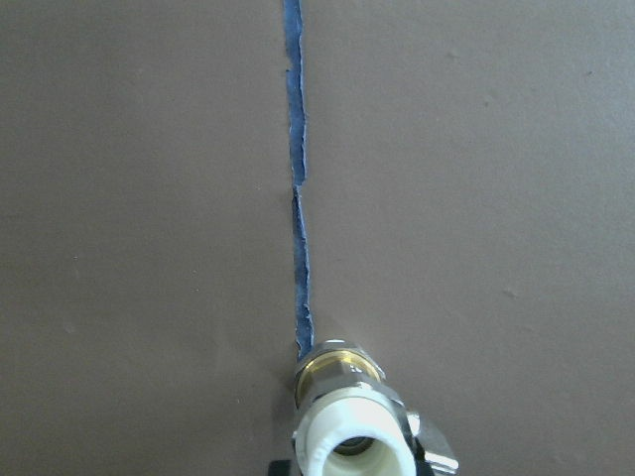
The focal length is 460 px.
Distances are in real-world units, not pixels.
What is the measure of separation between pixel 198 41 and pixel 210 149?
0.053 meters

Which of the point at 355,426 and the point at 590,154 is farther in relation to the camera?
the point at 590,154

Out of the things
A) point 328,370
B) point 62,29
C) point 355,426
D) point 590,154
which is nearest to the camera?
point 355,426

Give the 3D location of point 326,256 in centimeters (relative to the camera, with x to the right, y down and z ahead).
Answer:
(0.5, 0.8, 23.4)

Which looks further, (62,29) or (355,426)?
(62,29)

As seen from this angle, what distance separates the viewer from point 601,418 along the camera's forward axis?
0.812 feet

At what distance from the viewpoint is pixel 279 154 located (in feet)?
0.756

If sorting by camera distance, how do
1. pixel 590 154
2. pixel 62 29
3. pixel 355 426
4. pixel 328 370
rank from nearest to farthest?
pixel 355 426, pixel 328 370, pixel 62 29, pixel 590 154

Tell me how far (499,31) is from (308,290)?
0.544 ft

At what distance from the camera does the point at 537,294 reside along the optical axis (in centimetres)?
24.3

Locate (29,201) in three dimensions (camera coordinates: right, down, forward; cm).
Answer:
(-13.9, -1.9, 22.1)

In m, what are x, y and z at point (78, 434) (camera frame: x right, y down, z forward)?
(-0.117, 0.095, 0.226)

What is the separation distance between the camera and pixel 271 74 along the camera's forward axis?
0.229 meters

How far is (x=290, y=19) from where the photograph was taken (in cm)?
22.9

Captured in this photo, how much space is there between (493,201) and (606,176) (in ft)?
0.209

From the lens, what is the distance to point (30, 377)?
8.79 inches

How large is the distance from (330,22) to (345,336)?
15.8 centimetres

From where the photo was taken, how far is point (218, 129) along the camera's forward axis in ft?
0.747

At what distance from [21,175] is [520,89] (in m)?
0.252

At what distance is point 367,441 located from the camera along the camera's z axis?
0.545 feet

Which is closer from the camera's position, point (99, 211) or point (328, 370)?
point (328, 370)

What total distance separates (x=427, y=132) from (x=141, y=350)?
0.180 meters

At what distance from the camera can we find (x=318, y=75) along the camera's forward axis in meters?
0.231
